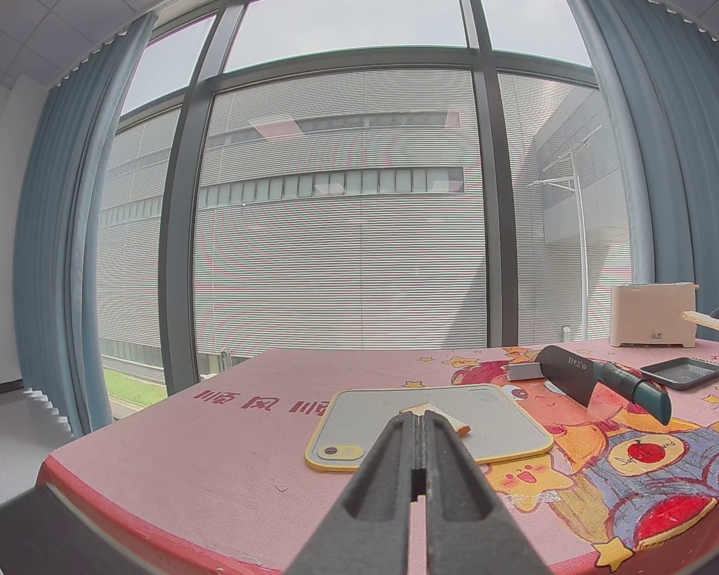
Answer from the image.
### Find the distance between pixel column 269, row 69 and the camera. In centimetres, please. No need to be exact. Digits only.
112

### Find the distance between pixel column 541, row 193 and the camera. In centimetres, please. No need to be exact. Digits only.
93

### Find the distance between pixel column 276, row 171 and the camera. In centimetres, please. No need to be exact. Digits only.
117

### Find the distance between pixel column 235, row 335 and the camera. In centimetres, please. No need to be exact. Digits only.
123

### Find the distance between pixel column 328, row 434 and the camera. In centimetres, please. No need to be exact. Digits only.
29

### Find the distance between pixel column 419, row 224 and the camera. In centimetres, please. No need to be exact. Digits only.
106

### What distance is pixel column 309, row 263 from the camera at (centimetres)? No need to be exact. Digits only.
115

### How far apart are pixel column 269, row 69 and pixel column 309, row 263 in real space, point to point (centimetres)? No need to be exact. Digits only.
99

